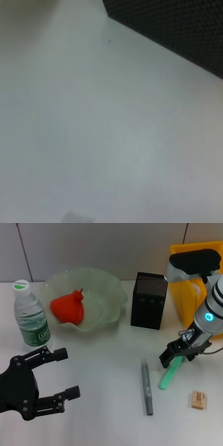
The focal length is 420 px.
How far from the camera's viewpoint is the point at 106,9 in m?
0.210

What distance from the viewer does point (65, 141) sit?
0.212 metres

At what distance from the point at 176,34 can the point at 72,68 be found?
0.195ft

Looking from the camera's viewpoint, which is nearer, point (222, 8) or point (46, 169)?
point (222, 8)

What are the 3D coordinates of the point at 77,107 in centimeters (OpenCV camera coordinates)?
(-1.7, -0.2, 21.4)

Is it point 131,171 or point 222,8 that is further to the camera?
point 131,171

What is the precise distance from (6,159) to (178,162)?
0.086 m

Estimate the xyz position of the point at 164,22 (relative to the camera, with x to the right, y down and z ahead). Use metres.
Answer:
(0.023, -0.039, 0.181)

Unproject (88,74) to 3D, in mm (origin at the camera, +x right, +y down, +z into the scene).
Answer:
(-12, -19, 216)

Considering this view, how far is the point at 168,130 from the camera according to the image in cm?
20.7

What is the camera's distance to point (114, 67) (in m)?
0.215

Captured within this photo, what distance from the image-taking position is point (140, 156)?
0.207 metres

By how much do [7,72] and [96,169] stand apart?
0.230 ft

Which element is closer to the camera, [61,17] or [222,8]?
[222,8]

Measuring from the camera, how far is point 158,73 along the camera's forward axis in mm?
212

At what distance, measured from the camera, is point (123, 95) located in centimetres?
21.2

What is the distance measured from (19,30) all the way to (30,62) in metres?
0.019

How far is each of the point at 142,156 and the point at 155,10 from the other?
72 mm

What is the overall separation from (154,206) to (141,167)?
0.019 m

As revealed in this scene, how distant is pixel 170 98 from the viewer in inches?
8.25

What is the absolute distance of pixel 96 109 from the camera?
0.698 feet
